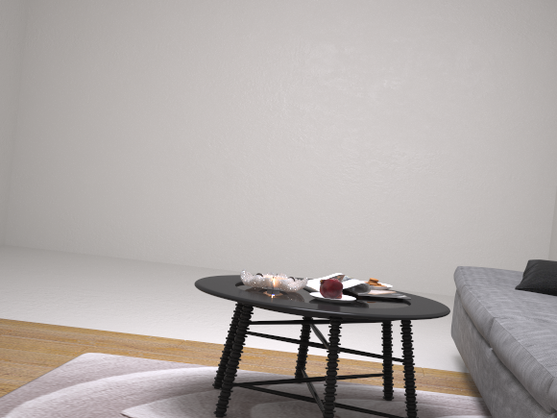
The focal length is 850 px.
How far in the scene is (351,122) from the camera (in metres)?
7.88

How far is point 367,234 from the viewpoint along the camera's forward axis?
25.8 feet

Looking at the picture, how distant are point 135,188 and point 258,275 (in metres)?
5.12

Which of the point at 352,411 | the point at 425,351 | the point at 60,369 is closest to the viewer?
the point at 352,411

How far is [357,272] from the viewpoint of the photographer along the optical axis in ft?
25.9

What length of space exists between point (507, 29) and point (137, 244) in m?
3.97

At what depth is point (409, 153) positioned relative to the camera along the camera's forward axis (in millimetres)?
7819

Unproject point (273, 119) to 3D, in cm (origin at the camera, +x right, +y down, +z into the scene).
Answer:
(-5, -83, 796)

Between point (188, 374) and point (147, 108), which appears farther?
point (147, 108)

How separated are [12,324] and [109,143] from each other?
403 cm

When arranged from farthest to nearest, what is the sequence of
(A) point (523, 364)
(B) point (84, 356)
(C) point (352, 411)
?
(B) point (84, 356) → (C) point (352, 411) → (A) point (523, 364)

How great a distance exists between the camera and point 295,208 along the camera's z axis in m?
7.95

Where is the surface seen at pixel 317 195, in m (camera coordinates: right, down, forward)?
(0.36, -0.13, 7.92)

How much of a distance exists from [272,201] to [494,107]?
7.33 feet

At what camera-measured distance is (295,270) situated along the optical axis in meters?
7.96

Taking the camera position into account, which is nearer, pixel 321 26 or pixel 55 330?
pixel 55 330

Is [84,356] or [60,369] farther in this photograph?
[84,356]

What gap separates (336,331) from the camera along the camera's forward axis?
2802mm

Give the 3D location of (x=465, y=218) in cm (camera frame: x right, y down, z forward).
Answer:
(173, 9, 777)

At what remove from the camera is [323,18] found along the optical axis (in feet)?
25.9

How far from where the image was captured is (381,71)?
25.7ft

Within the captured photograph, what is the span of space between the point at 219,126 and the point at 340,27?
4.76ft

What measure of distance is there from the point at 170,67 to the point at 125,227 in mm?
1547
